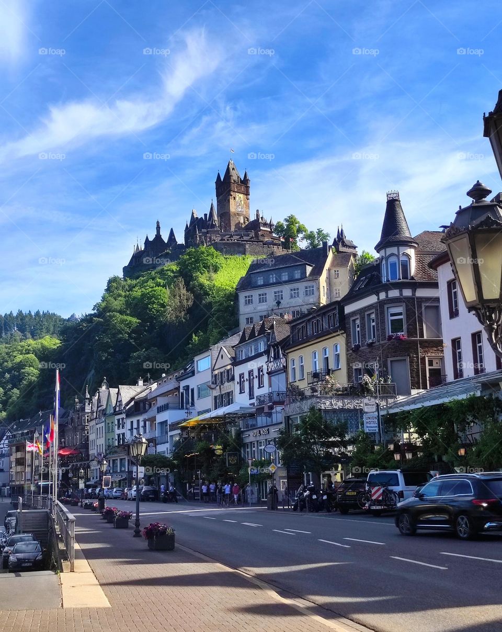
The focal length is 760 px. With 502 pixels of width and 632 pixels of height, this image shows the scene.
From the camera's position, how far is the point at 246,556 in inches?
658

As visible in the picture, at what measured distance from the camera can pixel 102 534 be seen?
25516 millimetres

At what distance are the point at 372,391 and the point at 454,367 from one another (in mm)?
4961

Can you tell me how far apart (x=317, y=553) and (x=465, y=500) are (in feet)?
13.3

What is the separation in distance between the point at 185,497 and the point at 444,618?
55.9 meters

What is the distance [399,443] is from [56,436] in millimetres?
17012

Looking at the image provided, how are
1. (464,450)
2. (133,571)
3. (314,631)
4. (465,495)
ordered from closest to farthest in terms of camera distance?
(314,631) → (133,571) → (465,495) → (464,450)

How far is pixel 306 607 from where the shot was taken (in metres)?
10.3

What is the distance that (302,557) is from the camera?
15969mm

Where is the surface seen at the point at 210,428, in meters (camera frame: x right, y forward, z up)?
(-3.21, 60.16, -8.93)

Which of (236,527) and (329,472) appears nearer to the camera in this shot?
(236,527)

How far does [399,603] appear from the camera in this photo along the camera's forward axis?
10312 mm

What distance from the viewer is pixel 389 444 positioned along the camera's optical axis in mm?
37750

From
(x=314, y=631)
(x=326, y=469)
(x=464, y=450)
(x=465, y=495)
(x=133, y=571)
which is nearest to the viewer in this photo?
(x=314, y=631)

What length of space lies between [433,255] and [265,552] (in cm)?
3064

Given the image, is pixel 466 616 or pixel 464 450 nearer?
pixel 466 616

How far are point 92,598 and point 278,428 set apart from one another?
37.2 metres

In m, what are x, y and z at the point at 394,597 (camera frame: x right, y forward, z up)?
(2.03, 10.75, -3.99)

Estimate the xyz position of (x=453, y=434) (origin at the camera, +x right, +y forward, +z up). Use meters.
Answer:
(8.22, 30.78, -4.80)

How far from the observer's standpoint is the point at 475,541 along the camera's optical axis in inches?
712

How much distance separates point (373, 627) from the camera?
9.04m

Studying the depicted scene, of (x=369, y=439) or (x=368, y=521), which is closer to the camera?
(x=368, y=521)

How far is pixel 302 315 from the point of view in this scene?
53.1 meters
